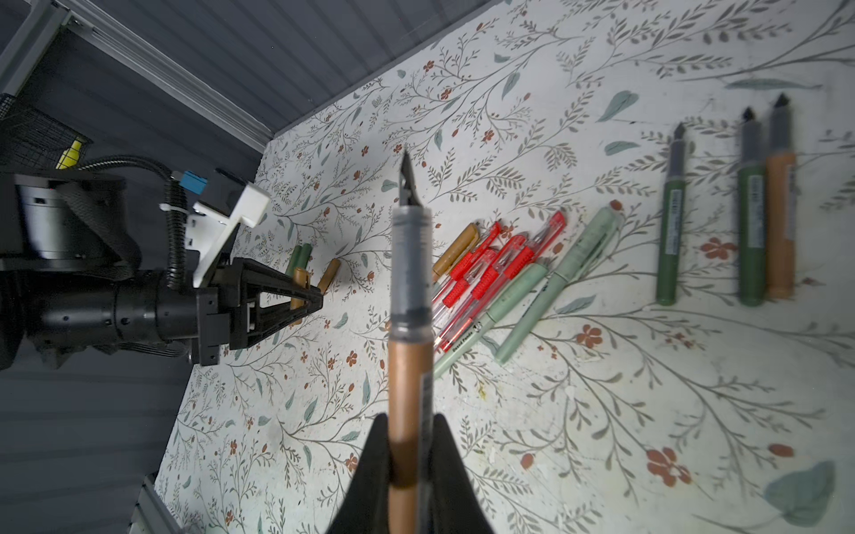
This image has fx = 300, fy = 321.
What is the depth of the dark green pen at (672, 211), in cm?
20.4
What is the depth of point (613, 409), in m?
0.194
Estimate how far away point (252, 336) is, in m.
0.275
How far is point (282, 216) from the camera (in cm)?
57.1
